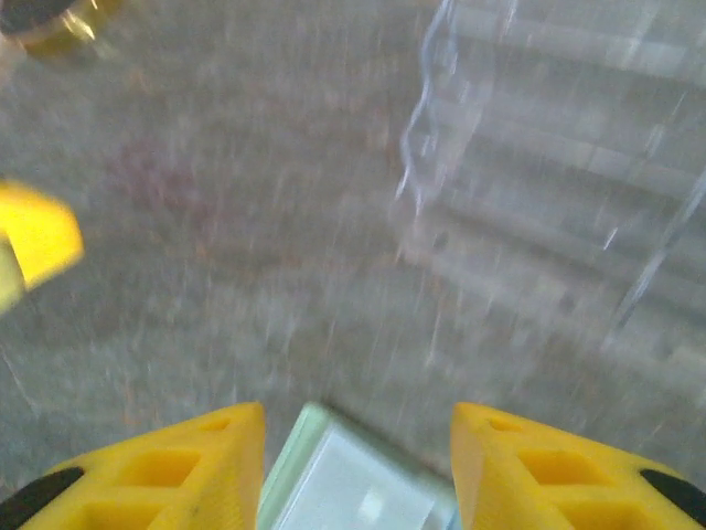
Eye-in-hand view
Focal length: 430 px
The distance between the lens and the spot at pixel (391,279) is 21 centimetres.
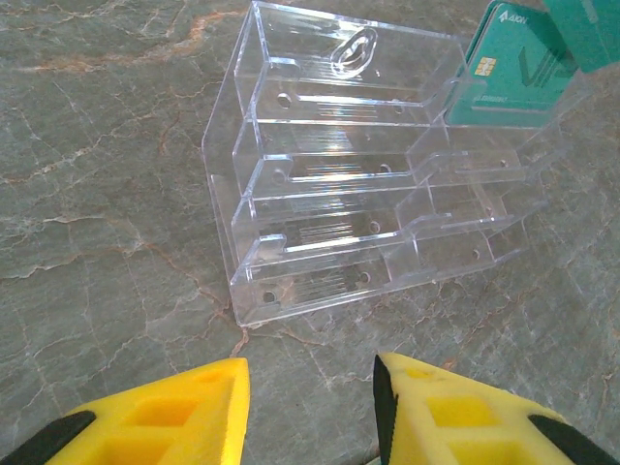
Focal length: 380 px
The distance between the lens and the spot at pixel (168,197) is 20 centimetres.
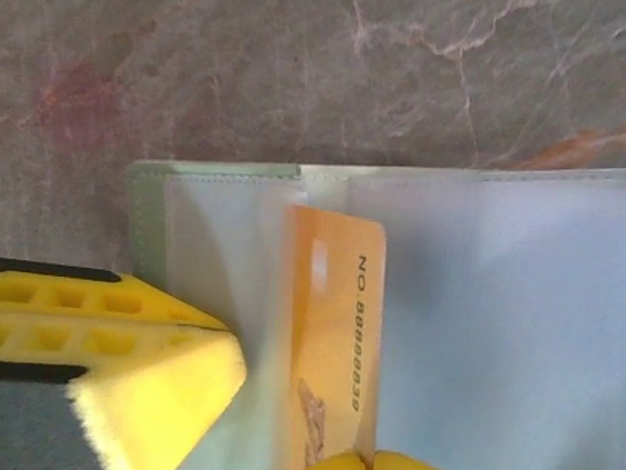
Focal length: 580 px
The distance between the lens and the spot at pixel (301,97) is 15 centimetres.
